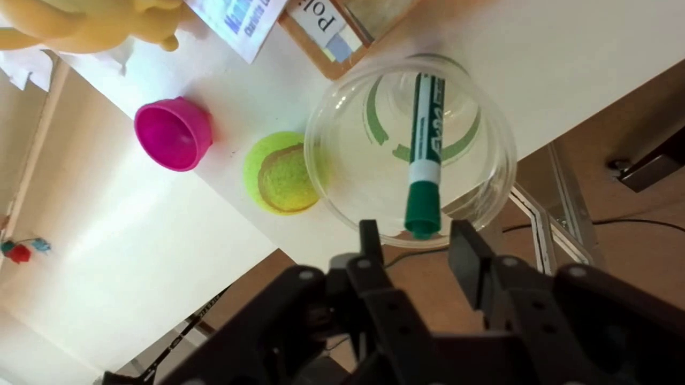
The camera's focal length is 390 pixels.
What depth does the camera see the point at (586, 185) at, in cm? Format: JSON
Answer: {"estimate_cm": 128.0}
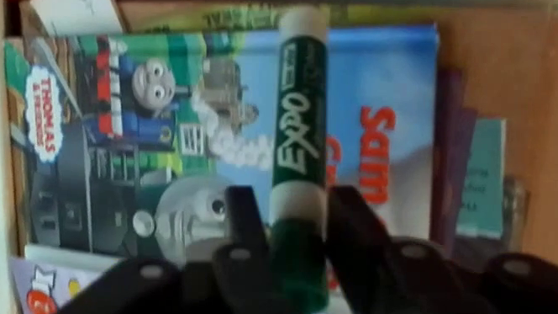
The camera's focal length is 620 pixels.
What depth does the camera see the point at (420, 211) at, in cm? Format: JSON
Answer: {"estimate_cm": 28.5}
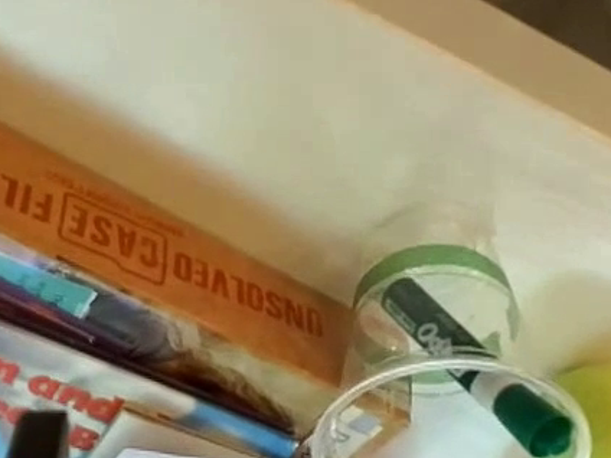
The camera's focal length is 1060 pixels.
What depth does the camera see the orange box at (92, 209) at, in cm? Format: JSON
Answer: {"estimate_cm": 41.2}
